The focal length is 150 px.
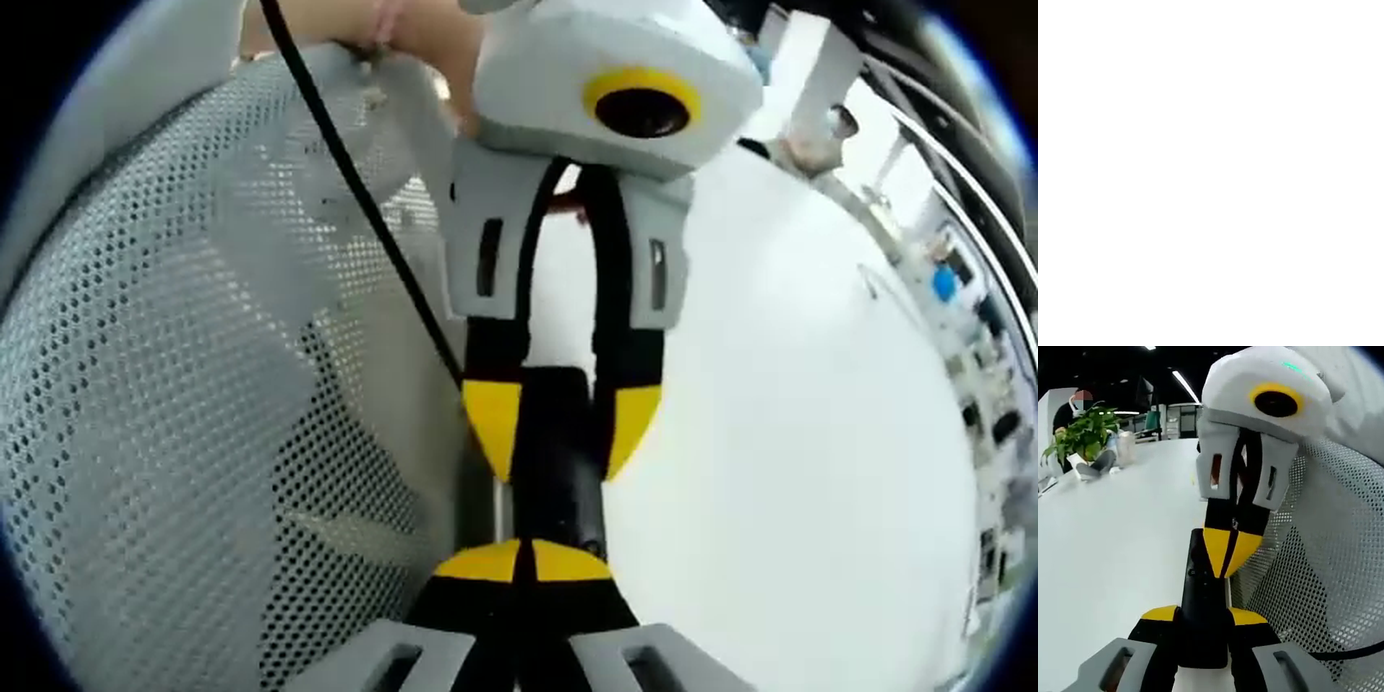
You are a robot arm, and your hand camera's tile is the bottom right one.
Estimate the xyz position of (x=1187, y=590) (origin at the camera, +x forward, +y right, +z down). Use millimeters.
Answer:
(112, -19, 57)

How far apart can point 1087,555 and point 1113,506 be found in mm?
131

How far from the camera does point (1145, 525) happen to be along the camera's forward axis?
0.698 ft

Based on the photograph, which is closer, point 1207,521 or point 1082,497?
point 1207,521

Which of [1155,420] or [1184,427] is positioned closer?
[1155,420]

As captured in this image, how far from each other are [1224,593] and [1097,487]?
0.453 meters

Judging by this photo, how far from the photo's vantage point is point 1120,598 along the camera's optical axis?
0.117 m

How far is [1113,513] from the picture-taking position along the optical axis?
0.786ft

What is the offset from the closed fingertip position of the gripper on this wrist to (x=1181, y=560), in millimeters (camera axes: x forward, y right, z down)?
(45, -26, -15)

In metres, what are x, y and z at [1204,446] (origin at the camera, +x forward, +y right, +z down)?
(0.102, -0.005, -0.053)

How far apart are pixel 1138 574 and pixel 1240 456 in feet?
0.501

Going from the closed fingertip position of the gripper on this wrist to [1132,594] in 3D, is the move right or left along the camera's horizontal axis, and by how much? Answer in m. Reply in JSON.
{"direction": "left", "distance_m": 0.072}

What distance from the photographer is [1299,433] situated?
8.0 centimetres

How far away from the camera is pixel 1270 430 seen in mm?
90

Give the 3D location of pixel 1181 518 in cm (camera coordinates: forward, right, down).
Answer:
(23.1, -4.6, -0.2)

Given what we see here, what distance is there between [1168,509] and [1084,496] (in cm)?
29.4

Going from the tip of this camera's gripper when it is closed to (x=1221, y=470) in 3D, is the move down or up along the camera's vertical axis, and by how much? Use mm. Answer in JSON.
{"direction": "up", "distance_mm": 97}

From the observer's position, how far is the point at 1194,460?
53.8cm

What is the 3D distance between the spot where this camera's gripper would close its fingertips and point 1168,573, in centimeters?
4.9

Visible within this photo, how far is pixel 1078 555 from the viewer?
153 millimetres

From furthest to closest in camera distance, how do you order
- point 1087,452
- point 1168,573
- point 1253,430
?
point 1087,452 > point 1168,573 > point 1253,430

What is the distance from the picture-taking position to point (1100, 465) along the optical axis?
18.59 inches

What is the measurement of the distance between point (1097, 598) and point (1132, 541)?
0.299ft

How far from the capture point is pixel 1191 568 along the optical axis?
0.133 meters

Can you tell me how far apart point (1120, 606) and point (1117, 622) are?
18mm

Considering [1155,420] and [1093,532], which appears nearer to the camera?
[1093,532]

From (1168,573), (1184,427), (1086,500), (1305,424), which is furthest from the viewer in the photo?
(1184,427)
